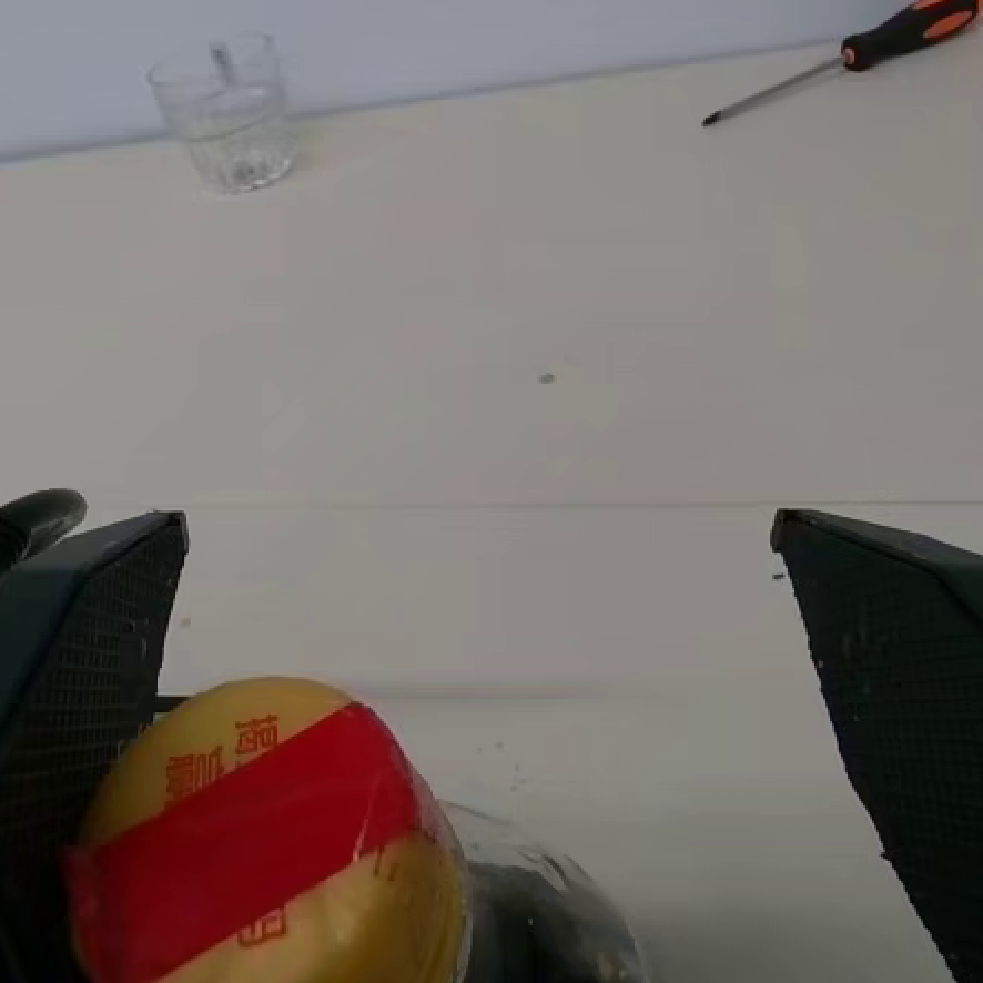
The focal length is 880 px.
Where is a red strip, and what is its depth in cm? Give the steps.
Position in the image: (174, 886)
Opposite edges: (78, 934), (408, 761)
Size in pixels = √((408 − 78)² + (934 − 761)²) = 373 px
Physical size ≈ 2.8 cm
Depth = focal length × physical size / size in pixels = 880 × 2.8 / 373 = 6.6 cm
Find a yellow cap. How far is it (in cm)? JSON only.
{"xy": [382, 926], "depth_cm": 6.4}
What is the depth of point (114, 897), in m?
0.063
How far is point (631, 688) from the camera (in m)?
0.244
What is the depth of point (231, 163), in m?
0.524
